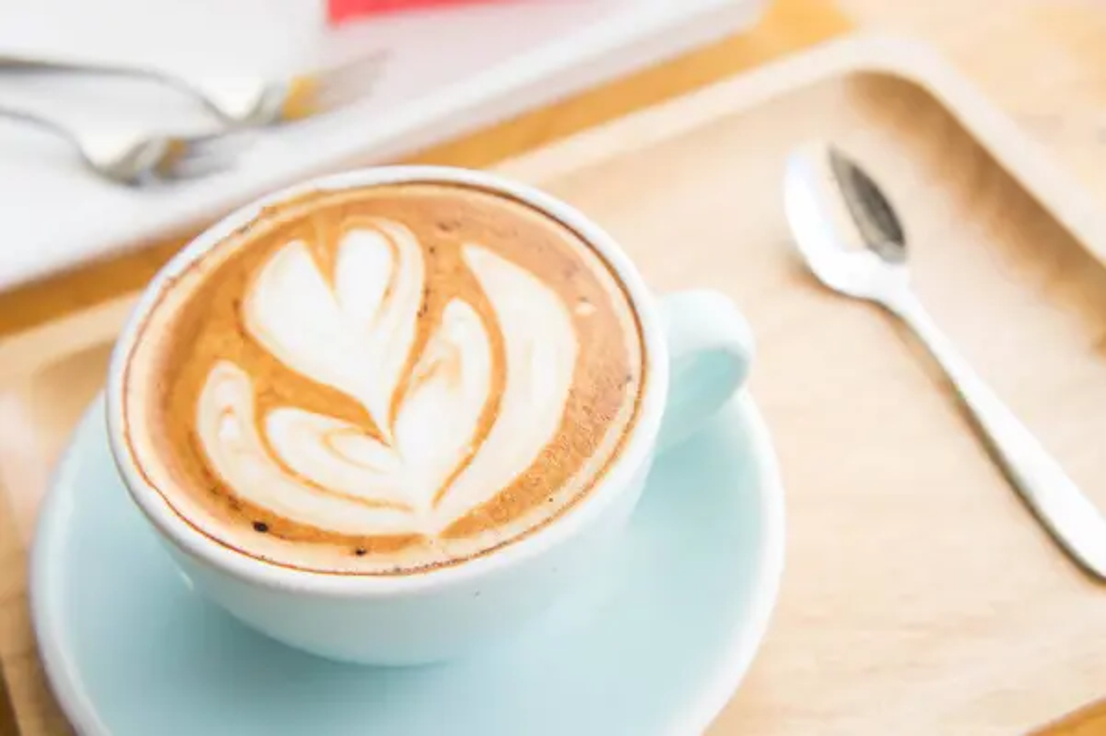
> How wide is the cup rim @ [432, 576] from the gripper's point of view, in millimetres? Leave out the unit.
88
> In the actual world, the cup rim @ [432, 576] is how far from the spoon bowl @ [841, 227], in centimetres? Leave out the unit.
14.7
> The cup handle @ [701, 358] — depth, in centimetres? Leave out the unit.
32.5
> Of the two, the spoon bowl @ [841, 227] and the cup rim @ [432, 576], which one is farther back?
spoon bowl
